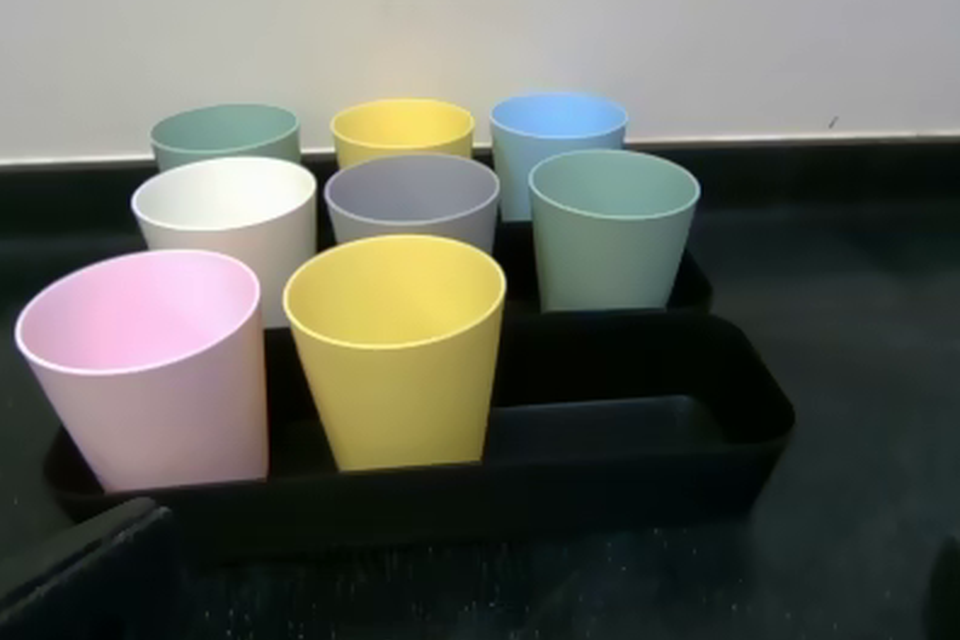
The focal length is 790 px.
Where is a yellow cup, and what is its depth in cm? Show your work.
Position in the image: (391, 299)
Opposite edges: (390, 235), (408, 463)
Size in the image = √((408 - 390)² + (463 - 235)²) = 229 px
Physical size ≈ 8.4 cm
Distance = focal length × physical size / size in the image = 790 × 8.4 / 229 = 29.0 cm
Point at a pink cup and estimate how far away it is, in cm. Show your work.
Position in the image: (144, 330)
Opposite edges: (132, 255), (151, 485)
Size in the image = √((151 - 132)² + (485 - 255)²) = 231 px
Physical size ≈ 8.1 cm
Distance = focal length × physical size / size in the image = 790 × 8.1 / 231 = 27.7 cm
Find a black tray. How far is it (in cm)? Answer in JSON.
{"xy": [638, 403], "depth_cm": 35.4}
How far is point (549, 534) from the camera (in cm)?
29.0
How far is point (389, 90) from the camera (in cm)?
44.7
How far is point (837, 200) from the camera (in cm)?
50.7
